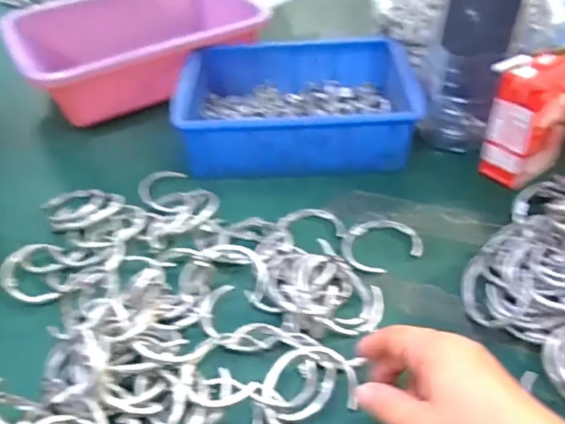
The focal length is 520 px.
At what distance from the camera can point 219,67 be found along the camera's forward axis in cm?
61.7

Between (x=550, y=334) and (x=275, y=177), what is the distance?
297 mm

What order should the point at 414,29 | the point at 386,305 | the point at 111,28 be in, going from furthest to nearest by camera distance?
the point at 111,28 → the point at 414,29 → the point at 386,305

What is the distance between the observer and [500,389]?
27.7 cm

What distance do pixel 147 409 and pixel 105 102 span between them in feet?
1.306

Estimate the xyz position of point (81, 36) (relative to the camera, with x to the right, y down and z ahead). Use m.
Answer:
(-0.284, -0.248, 0.737)

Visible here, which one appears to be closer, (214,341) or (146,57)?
(214,341)

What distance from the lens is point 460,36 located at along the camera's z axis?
1.766 ft

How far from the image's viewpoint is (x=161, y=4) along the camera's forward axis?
2.441 feet

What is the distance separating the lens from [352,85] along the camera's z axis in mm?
638

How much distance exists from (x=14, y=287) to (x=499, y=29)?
504 millimetres

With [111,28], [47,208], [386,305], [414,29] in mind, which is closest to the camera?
[386,305]

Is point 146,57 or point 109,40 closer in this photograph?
point 146,57

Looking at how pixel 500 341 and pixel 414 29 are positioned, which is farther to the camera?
pixel 414 29

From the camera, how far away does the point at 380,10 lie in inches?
24.19

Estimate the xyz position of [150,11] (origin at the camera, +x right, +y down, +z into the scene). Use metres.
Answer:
(-0.188, -0.286, 0.747)

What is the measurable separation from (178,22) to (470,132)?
0.447 metres

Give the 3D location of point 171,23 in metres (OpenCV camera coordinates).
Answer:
(-0.163, -0.275, 0.766)

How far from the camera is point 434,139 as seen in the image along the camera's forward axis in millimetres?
563

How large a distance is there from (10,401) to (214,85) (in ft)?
1.358

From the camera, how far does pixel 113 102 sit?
61.8cm

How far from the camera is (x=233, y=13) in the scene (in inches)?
29.93

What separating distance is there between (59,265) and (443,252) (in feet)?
1.081
